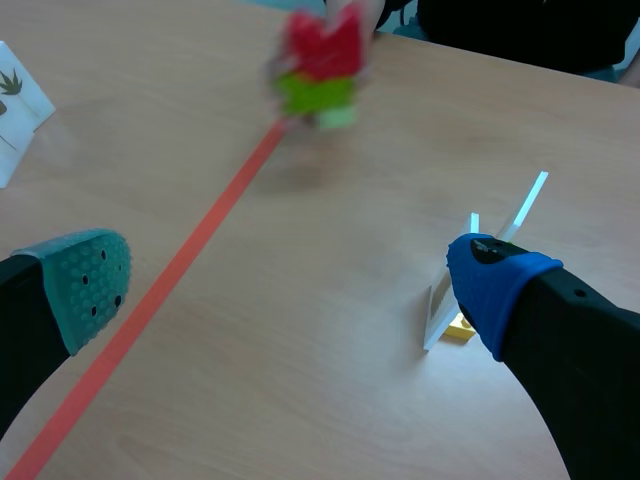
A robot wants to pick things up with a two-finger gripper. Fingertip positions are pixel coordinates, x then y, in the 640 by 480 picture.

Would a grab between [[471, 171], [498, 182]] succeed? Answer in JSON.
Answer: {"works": false, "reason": "misses"}

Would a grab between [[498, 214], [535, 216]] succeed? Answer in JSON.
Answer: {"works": true}

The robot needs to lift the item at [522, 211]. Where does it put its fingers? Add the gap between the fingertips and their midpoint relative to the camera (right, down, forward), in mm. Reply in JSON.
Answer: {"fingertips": [[499, 210], [532, 226]], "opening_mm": 29, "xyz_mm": [158, -16, 324]}

